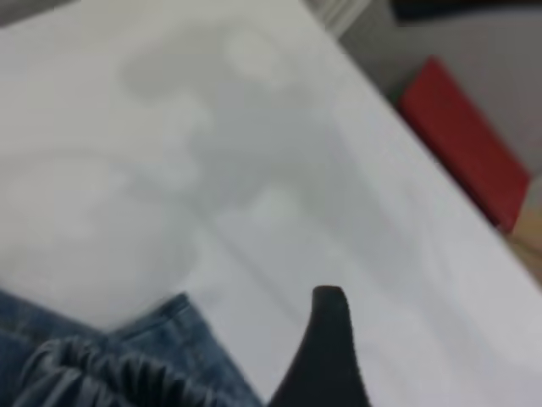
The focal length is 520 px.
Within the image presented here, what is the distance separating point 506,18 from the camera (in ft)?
3.962

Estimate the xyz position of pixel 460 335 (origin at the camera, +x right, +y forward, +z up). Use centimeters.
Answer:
(14.7, 41.8, -10.0)

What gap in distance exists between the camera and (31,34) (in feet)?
1.000

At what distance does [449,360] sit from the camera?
395mm

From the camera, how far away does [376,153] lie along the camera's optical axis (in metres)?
0.467

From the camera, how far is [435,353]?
389 mm

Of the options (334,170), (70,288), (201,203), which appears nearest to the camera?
(70,288)

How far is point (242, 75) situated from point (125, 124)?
0.121 metres

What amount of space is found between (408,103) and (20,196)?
1012 millimetres

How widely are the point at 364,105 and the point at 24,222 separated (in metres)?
0.333

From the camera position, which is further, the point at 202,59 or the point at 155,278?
the point at 202,59

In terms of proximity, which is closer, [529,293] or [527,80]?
[529,293]

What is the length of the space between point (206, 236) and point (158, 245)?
0.105 feet

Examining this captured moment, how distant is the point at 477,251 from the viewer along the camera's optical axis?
0.496m

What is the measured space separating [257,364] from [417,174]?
0.278 metres

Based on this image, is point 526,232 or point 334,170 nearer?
point 334,170

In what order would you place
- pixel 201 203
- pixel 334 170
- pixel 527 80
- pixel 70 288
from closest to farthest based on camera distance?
1. pixel 70 288
2. pixel 201 203
3. pixel 334 170
4. pixel 527 80

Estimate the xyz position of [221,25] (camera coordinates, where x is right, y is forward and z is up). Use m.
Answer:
(-0.044, 0.416, 0.147)

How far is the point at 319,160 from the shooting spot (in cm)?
41.2

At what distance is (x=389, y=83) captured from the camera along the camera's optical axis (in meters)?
1.441

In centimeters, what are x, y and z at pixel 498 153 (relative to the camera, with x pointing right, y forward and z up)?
(55.2, 130.3, 13.9)

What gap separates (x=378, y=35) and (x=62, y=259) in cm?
128.3

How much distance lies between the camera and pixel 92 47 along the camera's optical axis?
327 millimetres
